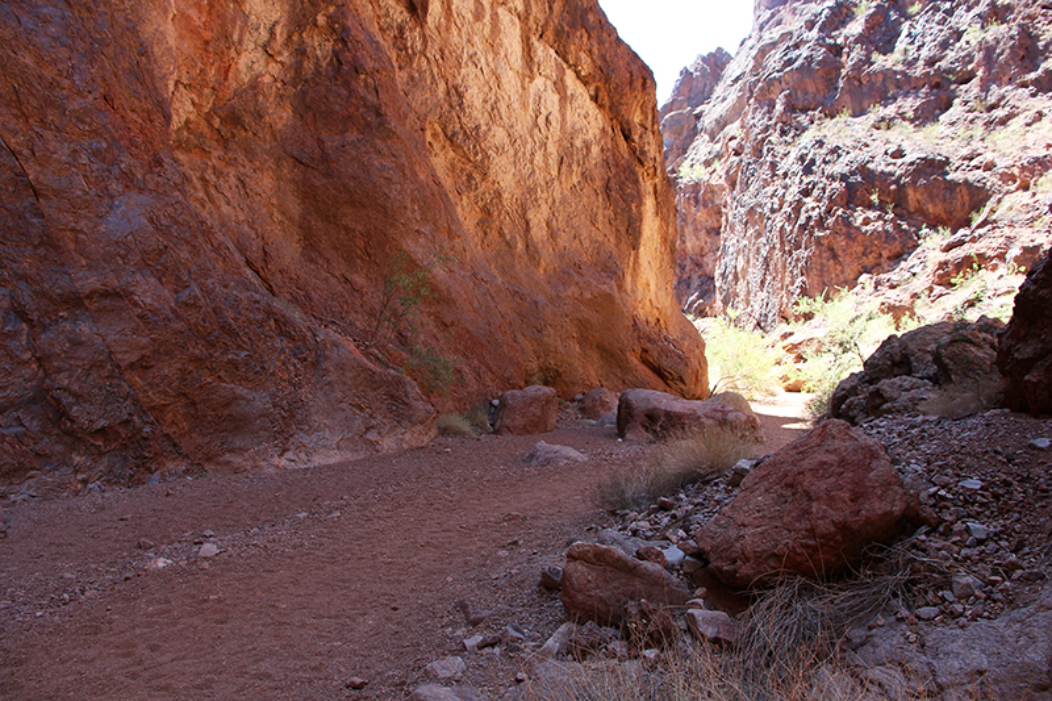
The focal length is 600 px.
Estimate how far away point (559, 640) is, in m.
2.535
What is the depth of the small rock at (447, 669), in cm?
243.9
